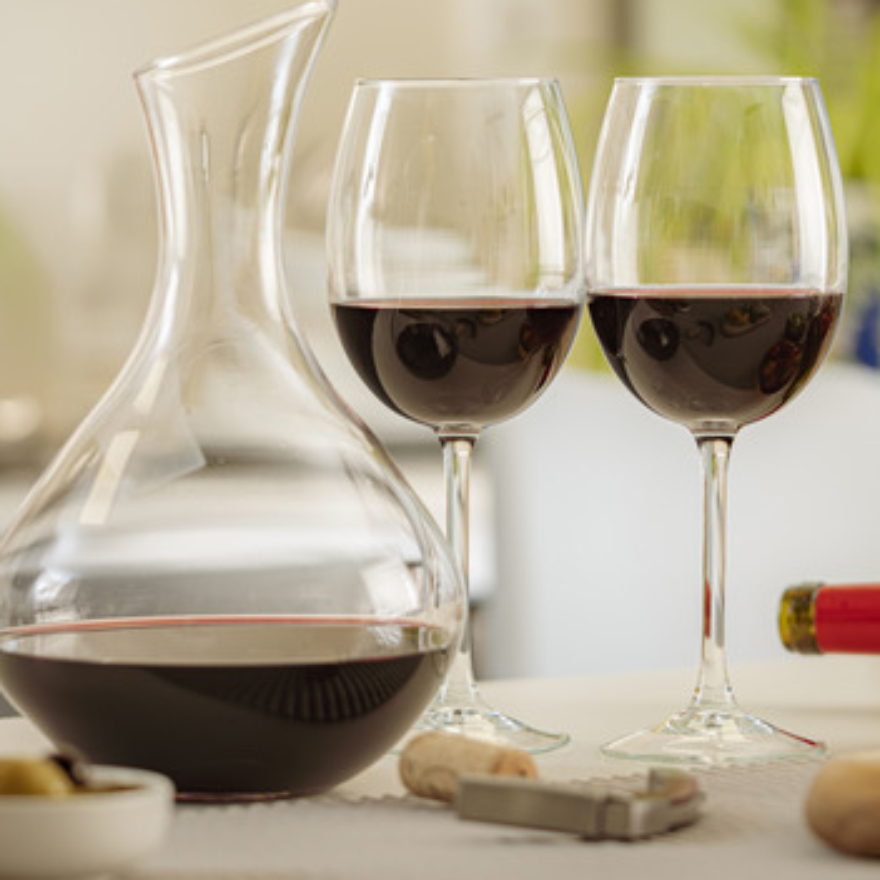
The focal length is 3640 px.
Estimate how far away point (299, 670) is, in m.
1.129
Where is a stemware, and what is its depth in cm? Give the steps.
Position in the image: (713, 314)
Opposite edges: (713, 760), (718, 78)
Size in the image = √((718 − 713)² + (760 − 78)²) = 682 px
Actual size ≈ 23.3 cm
Depth = focal length × actual size / size in the image = 3640 × 23.3 / 682 = 124.4 cm
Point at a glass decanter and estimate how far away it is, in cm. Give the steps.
Position in the image: (224, 497)
Opposite edges: (224, 38), (224, 790)
Size in the image = 790 − 38 = 752 px
Actual size ≈ 24.0 cm
Depth = focal length × actual size / size in the image = 3640 × 24.0 / 752 = 116.2 cm
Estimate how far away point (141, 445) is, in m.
1.165
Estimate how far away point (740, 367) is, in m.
1.255
